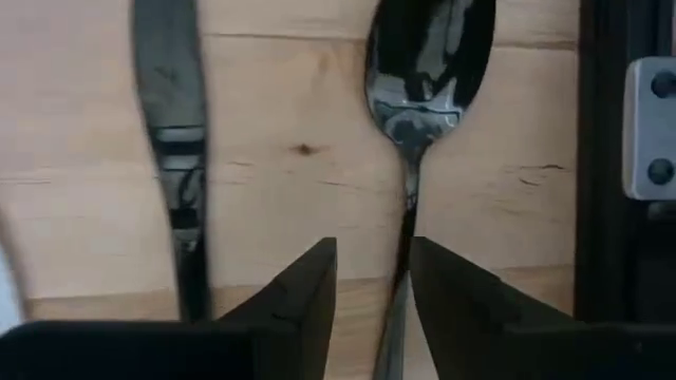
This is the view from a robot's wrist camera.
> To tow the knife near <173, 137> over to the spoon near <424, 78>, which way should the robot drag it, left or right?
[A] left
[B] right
B
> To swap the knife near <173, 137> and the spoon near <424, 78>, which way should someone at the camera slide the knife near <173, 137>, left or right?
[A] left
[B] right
B
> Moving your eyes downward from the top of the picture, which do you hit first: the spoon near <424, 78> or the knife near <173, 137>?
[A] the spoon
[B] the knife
A
